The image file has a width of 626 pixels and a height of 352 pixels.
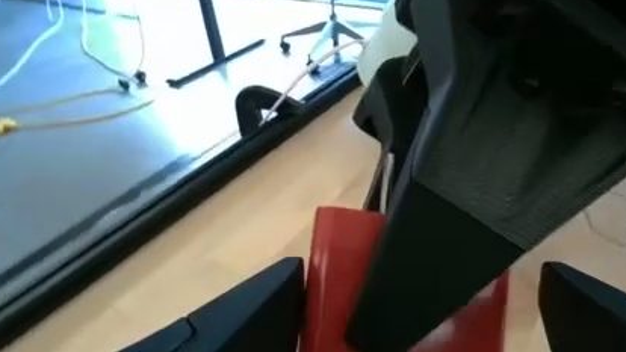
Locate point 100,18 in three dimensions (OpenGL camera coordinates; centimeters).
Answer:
(-155.2, 115.9, -387.4)

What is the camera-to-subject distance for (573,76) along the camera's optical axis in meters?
0.088

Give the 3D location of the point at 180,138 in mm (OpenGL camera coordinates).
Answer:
(-587, 168, -2307)

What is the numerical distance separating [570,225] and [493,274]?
0.318 metres

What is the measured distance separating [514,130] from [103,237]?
1.178ft

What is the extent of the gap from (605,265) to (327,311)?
30.7 centimetres

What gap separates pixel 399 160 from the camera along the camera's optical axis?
13.6cm

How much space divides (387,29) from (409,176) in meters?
0.370

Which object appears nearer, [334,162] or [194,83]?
[334,162]

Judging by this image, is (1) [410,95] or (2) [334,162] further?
(2) [334,162]

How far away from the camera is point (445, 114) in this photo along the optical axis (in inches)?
3.59

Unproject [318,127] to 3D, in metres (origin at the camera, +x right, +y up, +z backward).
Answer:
(0.007, 0.051, -0.532)

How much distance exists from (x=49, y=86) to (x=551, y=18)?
127.38 inches

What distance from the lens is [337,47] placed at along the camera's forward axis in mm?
2928

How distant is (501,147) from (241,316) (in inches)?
2.22

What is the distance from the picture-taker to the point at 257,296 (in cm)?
8.5

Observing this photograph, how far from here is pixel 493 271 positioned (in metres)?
0.092

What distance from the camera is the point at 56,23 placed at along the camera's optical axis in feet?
12.662

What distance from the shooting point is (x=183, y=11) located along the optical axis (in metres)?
3.883

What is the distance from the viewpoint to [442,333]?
0.099 m

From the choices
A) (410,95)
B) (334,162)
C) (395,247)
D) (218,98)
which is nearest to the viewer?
(395,247)

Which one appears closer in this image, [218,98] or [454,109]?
[454,109]

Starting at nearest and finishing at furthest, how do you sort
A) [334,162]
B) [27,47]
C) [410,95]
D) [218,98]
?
[410,95] → [334,162] → [218,98] → [27,47]
